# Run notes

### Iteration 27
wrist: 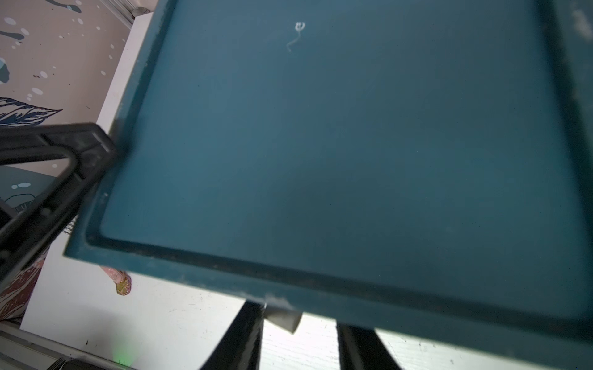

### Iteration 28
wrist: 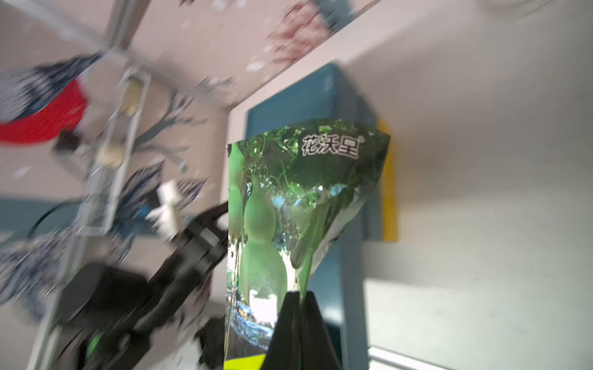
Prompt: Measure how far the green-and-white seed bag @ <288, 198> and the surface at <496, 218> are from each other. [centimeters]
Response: 35.5

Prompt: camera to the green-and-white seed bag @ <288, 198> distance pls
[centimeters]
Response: 10.1

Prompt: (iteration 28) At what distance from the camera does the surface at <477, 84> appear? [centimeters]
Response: 34.9


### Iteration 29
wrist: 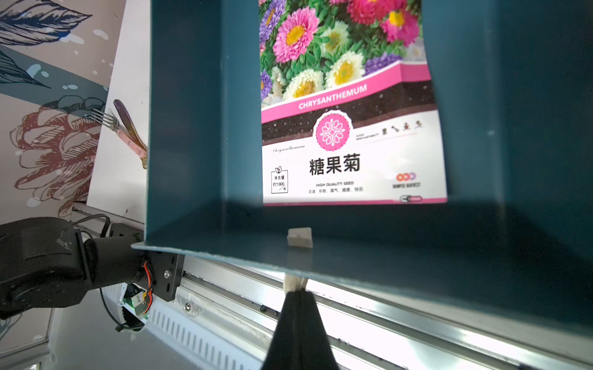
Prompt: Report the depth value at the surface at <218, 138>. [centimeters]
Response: 19.3

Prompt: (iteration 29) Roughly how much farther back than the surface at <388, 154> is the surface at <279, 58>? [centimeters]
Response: 3.8

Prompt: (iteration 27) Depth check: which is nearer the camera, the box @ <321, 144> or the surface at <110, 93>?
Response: box @ <321, 144>

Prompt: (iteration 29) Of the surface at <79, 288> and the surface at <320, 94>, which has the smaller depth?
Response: surface at <320, 94>

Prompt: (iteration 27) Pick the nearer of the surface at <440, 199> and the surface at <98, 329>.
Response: surface at <440, 199>

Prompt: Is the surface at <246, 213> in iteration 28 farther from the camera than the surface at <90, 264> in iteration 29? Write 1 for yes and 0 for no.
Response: 0

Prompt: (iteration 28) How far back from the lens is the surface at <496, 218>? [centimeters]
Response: 29.9

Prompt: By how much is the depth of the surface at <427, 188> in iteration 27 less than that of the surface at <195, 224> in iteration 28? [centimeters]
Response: 21.5

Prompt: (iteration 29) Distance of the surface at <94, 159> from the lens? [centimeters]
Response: 51.9

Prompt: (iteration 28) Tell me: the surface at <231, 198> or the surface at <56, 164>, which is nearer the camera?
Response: surface at <231, 198>

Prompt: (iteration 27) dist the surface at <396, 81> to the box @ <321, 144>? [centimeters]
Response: 3.3

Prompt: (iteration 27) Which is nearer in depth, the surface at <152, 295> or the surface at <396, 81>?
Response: surface at <396, 81>

